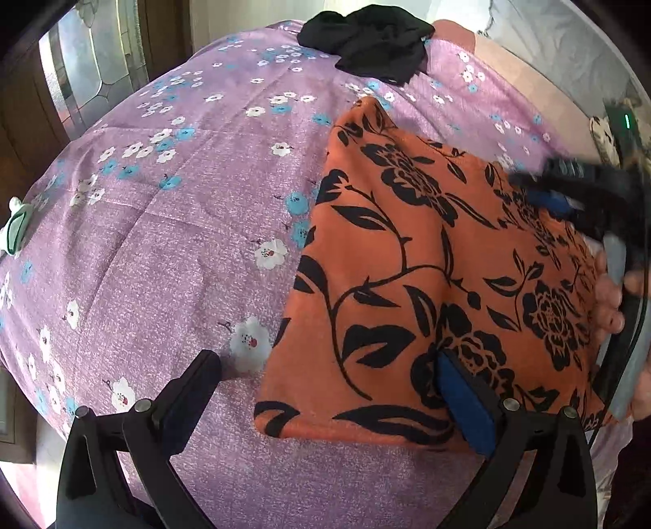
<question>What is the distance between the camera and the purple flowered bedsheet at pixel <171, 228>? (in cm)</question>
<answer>14.0</answer>
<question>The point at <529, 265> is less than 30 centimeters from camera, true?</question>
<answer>yep</answer>
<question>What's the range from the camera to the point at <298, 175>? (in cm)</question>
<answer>17.5</answer>
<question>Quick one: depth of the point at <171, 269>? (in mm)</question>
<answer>129</answer>
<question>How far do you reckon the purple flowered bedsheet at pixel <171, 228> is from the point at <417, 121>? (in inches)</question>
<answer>11.8</answer>
